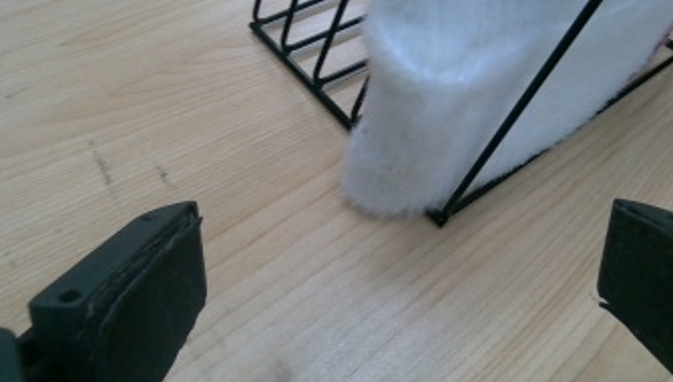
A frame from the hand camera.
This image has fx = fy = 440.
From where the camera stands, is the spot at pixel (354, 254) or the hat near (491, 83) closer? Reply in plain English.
The hat near (491, 83) is the nearer one.

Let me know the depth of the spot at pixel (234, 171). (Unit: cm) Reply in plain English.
I'd estimate 19.6 centimetres.

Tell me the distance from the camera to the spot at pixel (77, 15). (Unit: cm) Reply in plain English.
Approximately 26.2 centimetres.

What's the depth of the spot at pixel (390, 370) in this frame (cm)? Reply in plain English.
I'd say 14.8 centimetres.

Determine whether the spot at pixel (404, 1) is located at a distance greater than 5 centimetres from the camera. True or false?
true

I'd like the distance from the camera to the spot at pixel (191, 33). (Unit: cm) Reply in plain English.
Its depth is about 25.2 centimetres.

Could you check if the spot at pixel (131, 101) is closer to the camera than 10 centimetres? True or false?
false

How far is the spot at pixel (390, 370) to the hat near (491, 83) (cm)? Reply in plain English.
Estimated: 10.1 centimetres.

